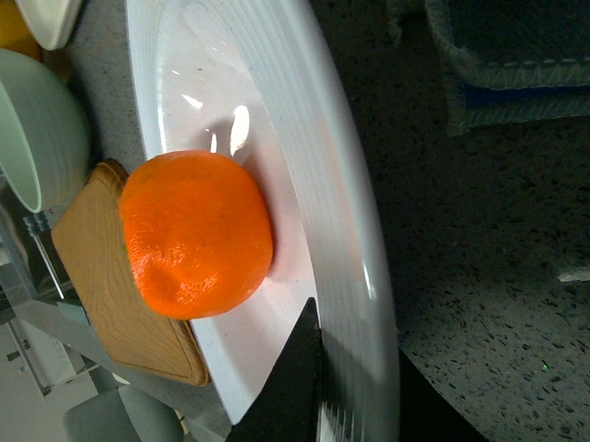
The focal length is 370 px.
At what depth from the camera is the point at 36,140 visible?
27.4 centimetres

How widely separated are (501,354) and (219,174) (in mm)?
121

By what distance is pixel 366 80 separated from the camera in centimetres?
12.3

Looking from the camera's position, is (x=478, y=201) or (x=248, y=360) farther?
(x=248, y=360)

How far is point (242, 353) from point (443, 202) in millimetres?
125

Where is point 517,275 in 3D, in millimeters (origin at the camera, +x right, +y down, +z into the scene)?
(70, 16, 115)

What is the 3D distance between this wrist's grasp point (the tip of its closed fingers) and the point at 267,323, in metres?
0.082

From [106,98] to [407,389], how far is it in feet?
0.946

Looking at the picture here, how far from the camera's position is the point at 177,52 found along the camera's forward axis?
0.152 metres

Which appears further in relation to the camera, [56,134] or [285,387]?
[56,134]

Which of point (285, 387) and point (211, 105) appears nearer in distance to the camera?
point (285, 387)

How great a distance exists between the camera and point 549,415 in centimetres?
12.3

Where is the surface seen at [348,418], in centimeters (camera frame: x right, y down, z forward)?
(1.1, 3.9, 7.3)

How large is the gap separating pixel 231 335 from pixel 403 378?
13.5 centimetres

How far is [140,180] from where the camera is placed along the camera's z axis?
5.42 inches

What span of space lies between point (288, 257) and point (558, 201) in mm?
96

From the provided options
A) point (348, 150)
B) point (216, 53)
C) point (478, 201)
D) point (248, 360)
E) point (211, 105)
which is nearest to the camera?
point (348, 150)

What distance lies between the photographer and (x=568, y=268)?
0.105 meters

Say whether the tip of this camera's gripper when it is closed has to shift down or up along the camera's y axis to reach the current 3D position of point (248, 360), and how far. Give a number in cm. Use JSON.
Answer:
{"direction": "down", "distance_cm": 4.6}

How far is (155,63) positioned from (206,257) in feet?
0.320

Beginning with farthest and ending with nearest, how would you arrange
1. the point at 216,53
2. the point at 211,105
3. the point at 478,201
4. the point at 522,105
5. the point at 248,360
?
the point at 248,360 → the point at 211,105 → the point at 216,53 → the point at 478,201 → the point at 522,105

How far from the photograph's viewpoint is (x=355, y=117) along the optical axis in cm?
13.0

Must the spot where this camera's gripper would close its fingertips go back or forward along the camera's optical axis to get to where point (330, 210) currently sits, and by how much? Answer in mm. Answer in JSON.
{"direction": "back", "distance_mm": 35}

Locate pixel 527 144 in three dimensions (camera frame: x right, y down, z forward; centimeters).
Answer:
(6.4, -2.2, 10.0)

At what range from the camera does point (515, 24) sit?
0.278ft

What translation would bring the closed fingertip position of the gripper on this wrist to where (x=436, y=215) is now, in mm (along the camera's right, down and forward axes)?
(40, -26, 25)

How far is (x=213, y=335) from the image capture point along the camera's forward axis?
0.664 ft
